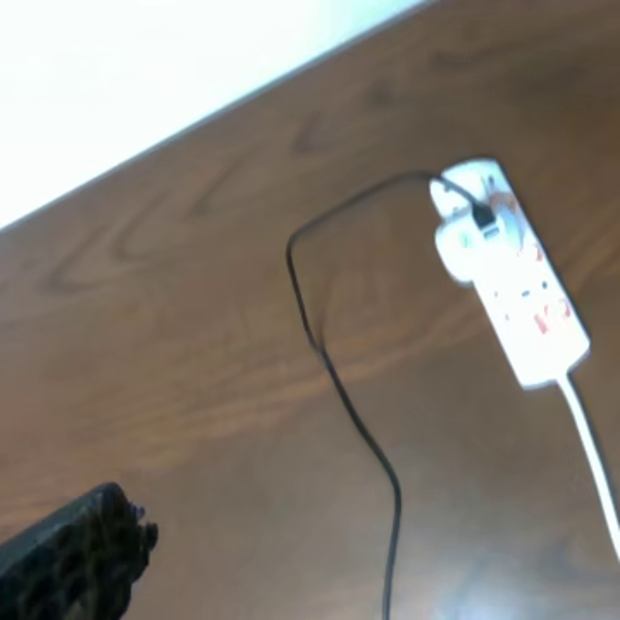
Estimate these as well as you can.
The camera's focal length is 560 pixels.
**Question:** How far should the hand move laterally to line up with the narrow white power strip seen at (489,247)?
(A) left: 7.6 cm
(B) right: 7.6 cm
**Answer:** (B)

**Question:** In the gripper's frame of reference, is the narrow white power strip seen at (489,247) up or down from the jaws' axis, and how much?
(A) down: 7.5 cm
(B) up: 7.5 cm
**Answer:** (A)

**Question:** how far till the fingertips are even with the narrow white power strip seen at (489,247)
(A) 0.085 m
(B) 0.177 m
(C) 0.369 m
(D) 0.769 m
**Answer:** (C)

